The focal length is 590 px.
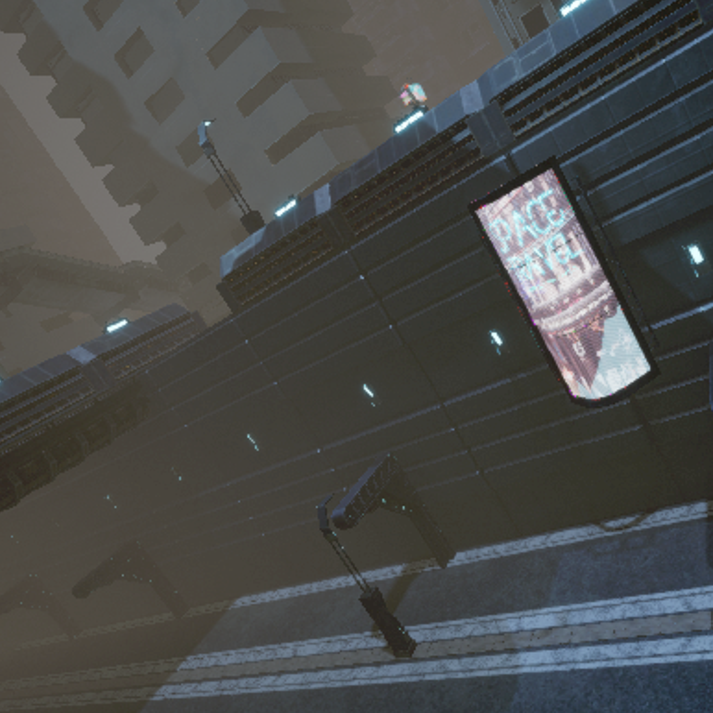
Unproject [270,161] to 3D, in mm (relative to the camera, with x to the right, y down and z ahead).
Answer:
(-4748, -11503, 36256)

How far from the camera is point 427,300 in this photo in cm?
1847

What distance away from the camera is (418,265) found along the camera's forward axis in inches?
713

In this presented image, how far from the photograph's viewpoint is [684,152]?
13.2m

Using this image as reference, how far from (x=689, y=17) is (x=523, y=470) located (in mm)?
13609

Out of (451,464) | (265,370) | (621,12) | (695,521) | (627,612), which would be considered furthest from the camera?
(265,370)

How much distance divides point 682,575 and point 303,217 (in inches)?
621

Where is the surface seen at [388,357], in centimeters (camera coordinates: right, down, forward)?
(125, 4, 2041)

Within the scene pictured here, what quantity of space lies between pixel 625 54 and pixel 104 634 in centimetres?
4045

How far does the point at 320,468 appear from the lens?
24.1 meters

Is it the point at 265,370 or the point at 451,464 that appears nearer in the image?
the point at 451,464

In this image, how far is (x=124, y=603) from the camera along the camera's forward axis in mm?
37513

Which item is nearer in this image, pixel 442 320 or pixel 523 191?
pixel 523 191

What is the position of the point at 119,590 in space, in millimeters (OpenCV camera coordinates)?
(-13439, 13670, 37101)

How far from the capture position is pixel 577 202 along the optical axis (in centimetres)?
1461

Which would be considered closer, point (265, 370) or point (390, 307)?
point (390, 307)

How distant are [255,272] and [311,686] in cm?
1446

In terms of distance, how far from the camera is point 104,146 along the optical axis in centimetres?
4222

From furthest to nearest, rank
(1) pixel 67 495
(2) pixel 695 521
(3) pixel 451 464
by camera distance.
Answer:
1. (1) pixel 67 495
2. (3) pixel 451 464
3. (2) pixel 695 521

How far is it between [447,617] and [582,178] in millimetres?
14365

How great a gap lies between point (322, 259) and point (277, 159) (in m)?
18.5

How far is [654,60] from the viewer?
13140 millimetres

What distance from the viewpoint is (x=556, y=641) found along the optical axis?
15.4m
